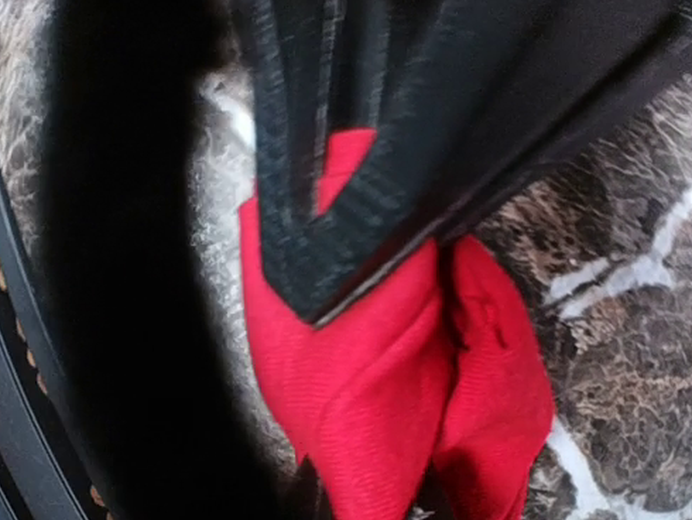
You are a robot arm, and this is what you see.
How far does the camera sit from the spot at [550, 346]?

95 mm.

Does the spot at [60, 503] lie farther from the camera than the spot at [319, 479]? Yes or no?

Yes.

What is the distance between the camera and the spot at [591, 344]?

94 mm.

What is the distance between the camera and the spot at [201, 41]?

108 mm.

